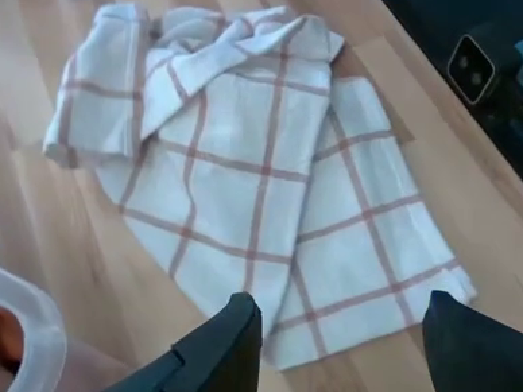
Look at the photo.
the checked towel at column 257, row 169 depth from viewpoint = 355 millimetres.
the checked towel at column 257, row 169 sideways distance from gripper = 47 millimetres to the left.
